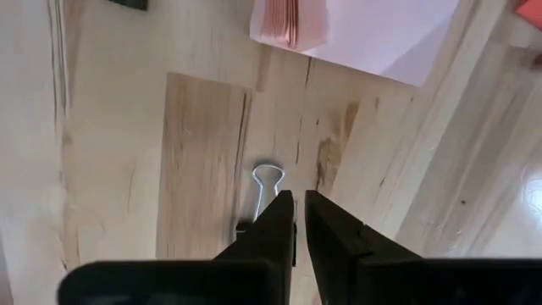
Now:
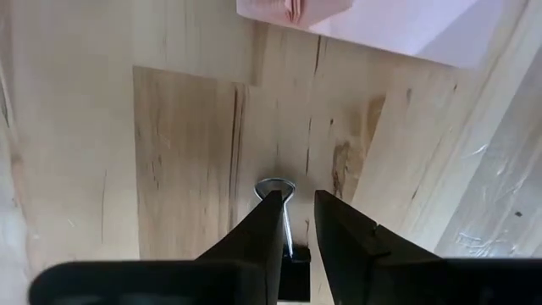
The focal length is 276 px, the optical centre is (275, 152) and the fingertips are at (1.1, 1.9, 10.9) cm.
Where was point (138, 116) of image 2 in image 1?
[167, 112]
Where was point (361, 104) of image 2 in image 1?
[340, 109]
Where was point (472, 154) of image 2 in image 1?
[426, 151]
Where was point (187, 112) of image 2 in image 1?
[206, 109]
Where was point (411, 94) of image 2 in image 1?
[378, 103]
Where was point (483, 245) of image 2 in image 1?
[437, 227]
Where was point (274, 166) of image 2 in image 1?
[271, 155]
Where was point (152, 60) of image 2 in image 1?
[183, 68]
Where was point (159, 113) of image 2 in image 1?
[184, 110]
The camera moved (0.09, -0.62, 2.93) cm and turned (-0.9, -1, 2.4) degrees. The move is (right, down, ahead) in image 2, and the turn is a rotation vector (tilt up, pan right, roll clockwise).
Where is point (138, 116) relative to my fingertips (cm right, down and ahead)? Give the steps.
In image 1: (167, 112)
Lens distortion: small
Corrected for the turn = (167, 112) rotated by (0.9, 1, -2.4) degrees = (171, 112)
Disparity in x = 171 − 138 = 33 px
Pixels from centre = 171 − 275 = -104 px
Depth = (focal length × move right − pixels from centre × move ahead) ÷ disparity = (276 × 0.09 − (-104) × 2.93) ÷ 33 = (24.84 − (-304.72)) ÷ 33 = 329.56 ÷ 33 = 10.0 cm
Right of the camera = (x − centre x) × depth ÷ focal length = (138 − 275) × 10.0 ÷ 276 = -5.0 cm
Down from the camera = (y − centre y) × depth ÷ focal length = (116 − 152) × 10.0 ÷ 276 = -1.3 cm
Offset = (right, down, depth) − fingertips = (-5.0, -1.3, 10.0) − (1.1, 1.9, 10.9) = (-6.1, -3.2, -0.9) cm
If I closed now, would that point be between the fingertips? no
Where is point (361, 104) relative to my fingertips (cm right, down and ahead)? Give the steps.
In image 1: (340, 109)
Lens distortion: small
Corrected for the turn = (340, 109) rotated by (0.9, 1, -2.4) degrees = (343, 102)
Disparity in x = 343 − 361 = -18 px
Pixels from centre = 343 − 275 = 68 px
Depth = (focal length × move right − pixels from centre × move ahead) ÷ disparity = (276 × 0.09 − 68 × 2.93) ÷ (-18) = (24.84 − 199.24) ÷ (-18) = -174.4 ÷ (-18) = 9.7 cm
Right of the camera = (x − centre x) × depth ÷ focal length = (361 − 275) × 9.7 ÷ 276 = 3.0 cm
Down from the camera = (y − centre y) × depth ÷ focal length = (104 − 152) × 9.7 ÷ 276 = -1.7 cm
Offset = (right, down, depth) − fingertips = (3.0, -1.7, 9.7) − (1.1, 1.9, 10.9) = (1.9, -3.6, -1.2) cm
If I closed now, would that point be between the fingertips? no
